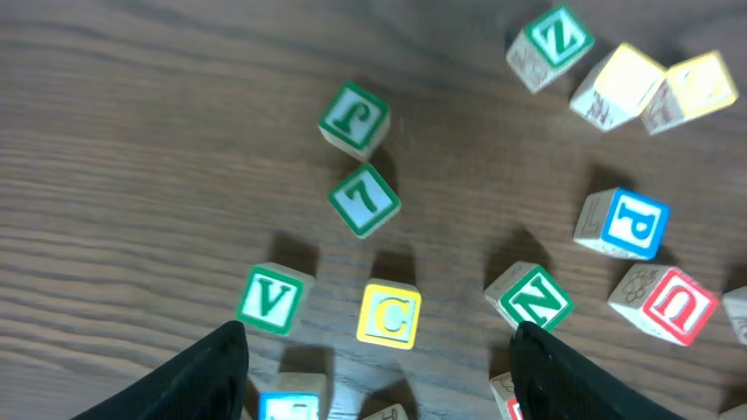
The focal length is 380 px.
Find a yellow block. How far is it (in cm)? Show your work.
Pixel: (390, 308)
Edge pixels: (384, 344), (396, 282)
Apparent span = sqrt((396 - 384)^2 + (344 - 282)^2) = 63 px
Real span ≈ 3.2 cm
Distance from the camera = focal length * real span / apparent span = 380 * 3.2 / 63 = 19.3 cm
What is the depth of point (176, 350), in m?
0.226
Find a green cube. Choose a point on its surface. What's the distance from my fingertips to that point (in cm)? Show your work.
Where the fingertips would meet: at (372, 344), depth ≈ 9.5 cm
Green cube: at (364, 200), depth ≈ 20.1 cm
Forward = object depth - fingertip depth = 20.1 - 9.5 = 10.6 cm
Right of the fingertips ≈ -0.5 cm
Down from the fingertips ≈ -3.9 cm
Total distance = sqrt(forward^2 + right^2 + down^2) = sqrt(10.6^2 + (-0.5)^2 + (-3.9)^2) = 11.3 cm
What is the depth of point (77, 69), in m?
0.243
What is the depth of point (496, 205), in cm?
23.0
